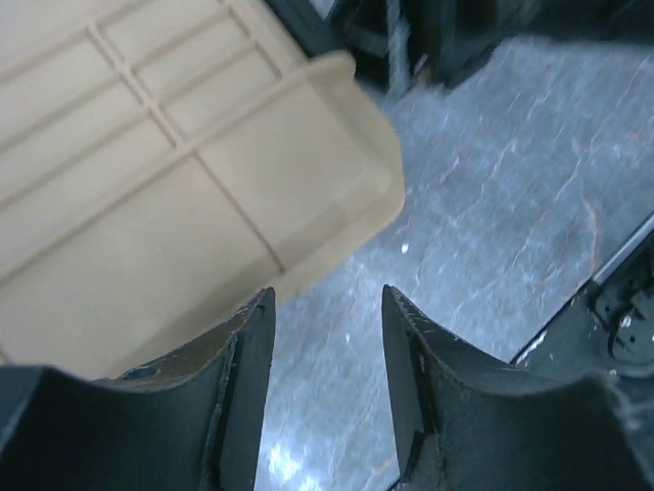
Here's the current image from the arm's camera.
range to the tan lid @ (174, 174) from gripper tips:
7.0 cm
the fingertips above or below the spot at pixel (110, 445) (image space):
above
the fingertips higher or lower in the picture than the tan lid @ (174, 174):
lower
